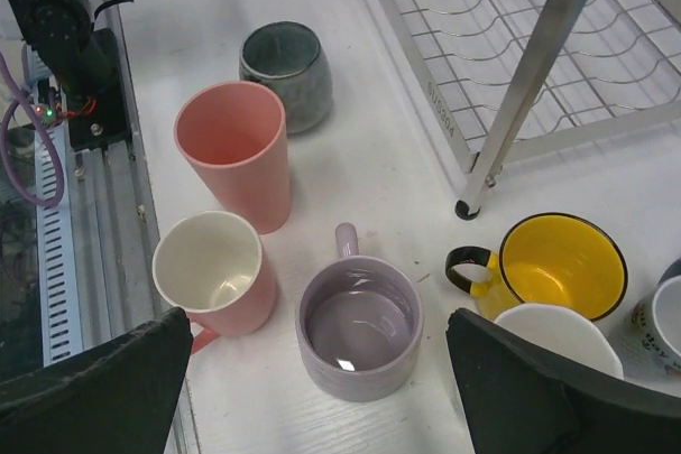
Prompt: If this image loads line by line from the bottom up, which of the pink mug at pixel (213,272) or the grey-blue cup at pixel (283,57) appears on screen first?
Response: the pink mug

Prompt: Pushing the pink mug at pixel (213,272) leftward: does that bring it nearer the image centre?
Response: no

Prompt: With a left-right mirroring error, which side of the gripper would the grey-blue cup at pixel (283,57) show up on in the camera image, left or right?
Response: right

